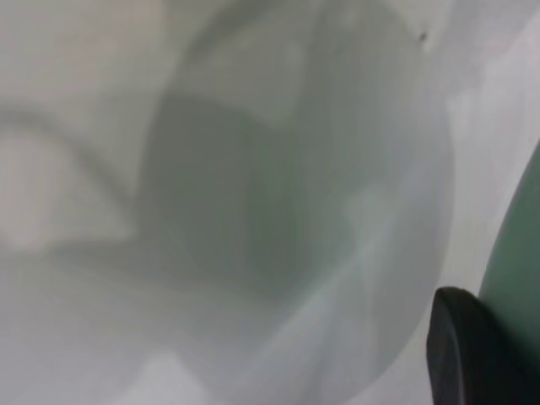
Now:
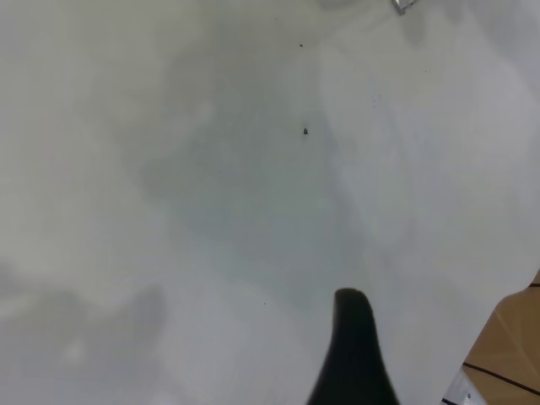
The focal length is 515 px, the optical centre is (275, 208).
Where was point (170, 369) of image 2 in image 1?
[214, 333]
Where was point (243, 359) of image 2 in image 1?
[299, 328]
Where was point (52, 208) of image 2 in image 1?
[89, 53]
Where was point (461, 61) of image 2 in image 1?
out of view
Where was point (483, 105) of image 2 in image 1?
out of view
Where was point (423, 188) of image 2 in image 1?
[510, 147]
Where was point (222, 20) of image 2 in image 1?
out of view
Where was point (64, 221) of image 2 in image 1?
[104, 79]
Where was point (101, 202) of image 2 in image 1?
[162, 63]
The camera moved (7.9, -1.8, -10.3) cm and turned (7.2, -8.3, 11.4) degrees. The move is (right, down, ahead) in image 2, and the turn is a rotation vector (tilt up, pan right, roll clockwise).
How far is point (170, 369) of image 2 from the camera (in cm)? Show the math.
Same point in image 1: (214, 333)
Lens distortion: small
Corrected for the turn = (214, 333) rotated by (-7.2, 8.3, -11.4) degrees = (321, 406)
Shift in x = 321 − 170 = 151 px
Pixels from centre = 321 − 275 = 46 px
Depth = (focal length × move right − pixels from centre × move ahead) / shift = (515 × 7.9 − 46 × (-10.3)) / 151 = (4068.5 − (-473.8)) / 151 = 4542.3 / 151 = 30.1 cm
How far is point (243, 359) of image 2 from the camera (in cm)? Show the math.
Same point in image 1: (299, 328)
Lens distortion: small
Corrected for the turn = (299, 328) rotated by (-7.2, 8.3, -11.4) degrees = (408, 386)
Shift in x = 408 − 243 = 165 px
Pixels from centre = 408 − 275 = 133 px
Depth = (focal length × move right − pixels from centre × move ahead) / shift = (515 × 7.9 − 133 × (-10.3)) / 165 = (4068.5 − (-1369.9)) / 165 = 5438.4 / 165 = 33.0 cm
